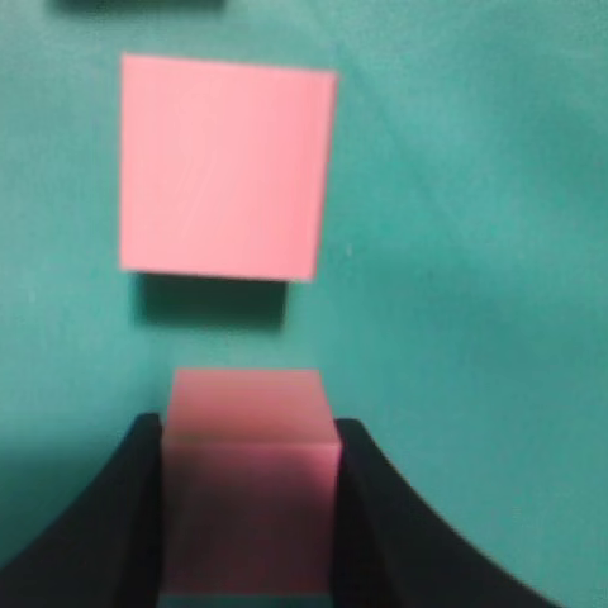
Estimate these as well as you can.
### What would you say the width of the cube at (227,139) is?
2.9 cm.

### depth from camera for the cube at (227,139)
8.7 cm.

